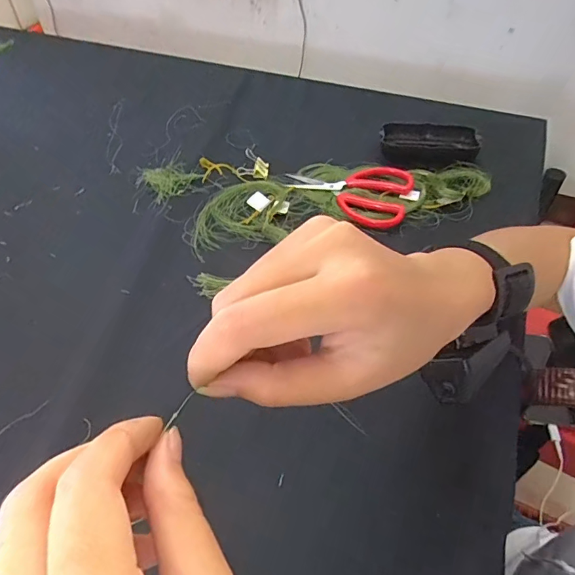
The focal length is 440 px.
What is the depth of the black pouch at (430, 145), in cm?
51.6
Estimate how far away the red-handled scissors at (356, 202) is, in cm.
47.9
